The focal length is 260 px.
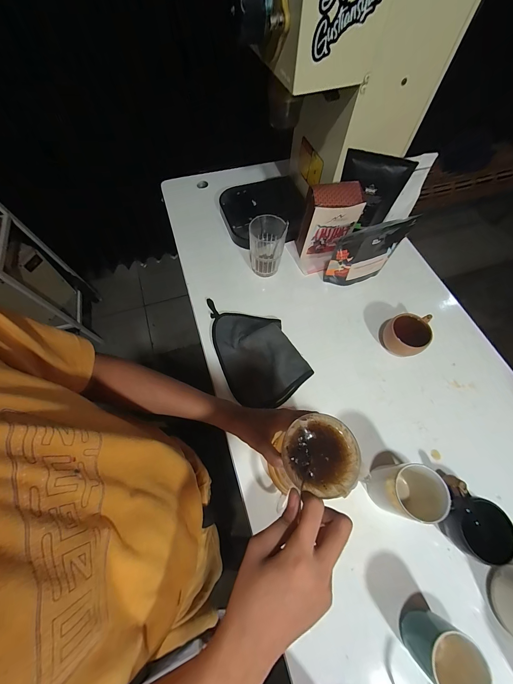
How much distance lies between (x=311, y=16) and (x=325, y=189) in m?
0.240

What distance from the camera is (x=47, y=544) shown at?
189mm

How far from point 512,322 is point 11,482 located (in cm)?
227.9

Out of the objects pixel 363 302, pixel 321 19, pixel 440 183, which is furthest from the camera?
pixel 440 183

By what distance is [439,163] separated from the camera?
1.872m

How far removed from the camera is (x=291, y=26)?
0.365m

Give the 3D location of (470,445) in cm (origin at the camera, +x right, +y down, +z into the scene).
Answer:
(38.9, 18.9, 48.0)

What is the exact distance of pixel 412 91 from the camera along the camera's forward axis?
1.534 feet

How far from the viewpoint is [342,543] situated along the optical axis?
23.0 centimetres

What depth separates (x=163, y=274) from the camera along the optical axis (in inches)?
70.45

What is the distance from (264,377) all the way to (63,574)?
0.383m

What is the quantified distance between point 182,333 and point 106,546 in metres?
1.429

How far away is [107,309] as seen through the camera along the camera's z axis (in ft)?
5.523

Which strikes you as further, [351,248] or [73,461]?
[351,248]

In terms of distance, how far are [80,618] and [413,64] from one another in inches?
31.31

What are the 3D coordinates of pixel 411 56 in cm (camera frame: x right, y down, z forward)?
(24.4, -45.1, 41.5)

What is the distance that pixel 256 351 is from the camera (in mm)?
544

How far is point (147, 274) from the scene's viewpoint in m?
1.795

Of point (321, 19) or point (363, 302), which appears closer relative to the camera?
point (321, 19)

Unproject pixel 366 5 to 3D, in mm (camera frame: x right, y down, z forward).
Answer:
(146, -447, 350)

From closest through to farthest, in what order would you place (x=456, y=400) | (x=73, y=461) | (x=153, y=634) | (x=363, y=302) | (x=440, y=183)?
1. (x=73, y=461)
2. (x=153, y=634)
3. (x=456, y=400)
4. (x=363, y=302)
5. (x=440, y=183)

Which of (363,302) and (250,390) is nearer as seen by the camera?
(250,390)

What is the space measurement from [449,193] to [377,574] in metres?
2.045
